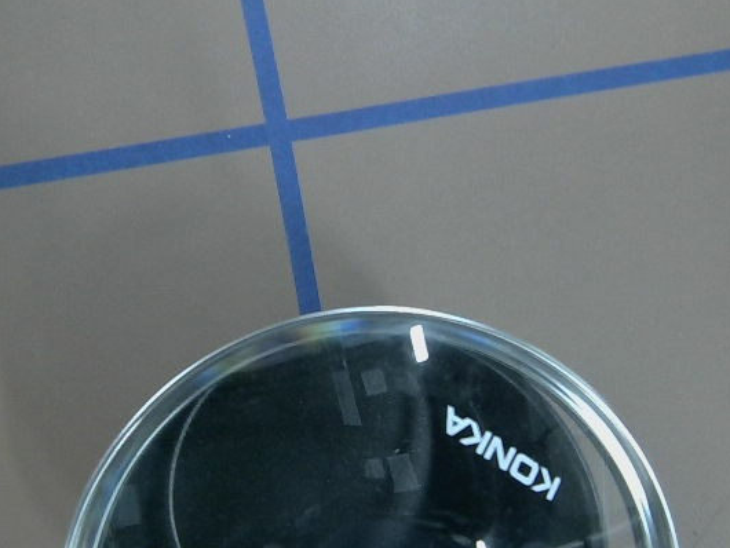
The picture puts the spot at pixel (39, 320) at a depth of 27.9 cm.
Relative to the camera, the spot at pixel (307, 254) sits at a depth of 29.3 cm.
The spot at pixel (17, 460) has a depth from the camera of 27.7 cm.
